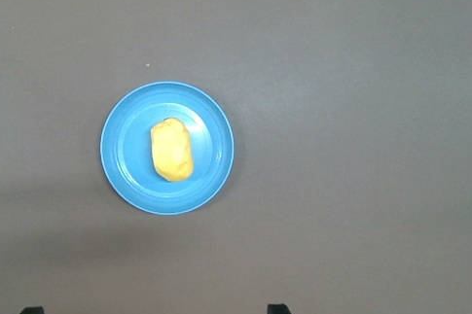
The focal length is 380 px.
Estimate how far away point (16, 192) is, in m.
0.583
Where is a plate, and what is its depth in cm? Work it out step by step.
Pixel: (154, 102)
Edges: (120, 195), (214, 101)
Apparent size = √((214 − 120)² + (195 − 101)²) = 133 px
Real size ≈ 19.6 cm
Depth = focal length × real size ÷ apparent size = 380 × 19.6 ÷ 133 = 56.0 cm
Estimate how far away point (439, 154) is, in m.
0.577
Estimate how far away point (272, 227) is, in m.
0.589
